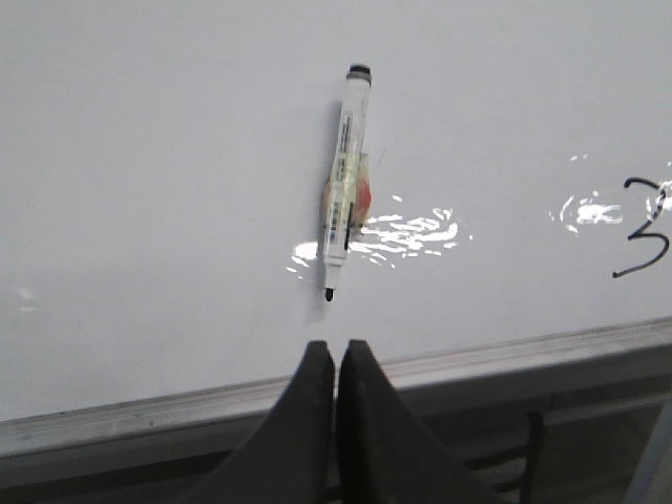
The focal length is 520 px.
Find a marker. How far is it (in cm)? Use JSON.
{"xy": [343, 177], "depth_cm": 29.9}
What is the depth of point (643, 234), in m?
0.35
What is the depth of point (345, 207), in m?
0.30
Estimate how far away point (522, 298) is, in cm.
33.6
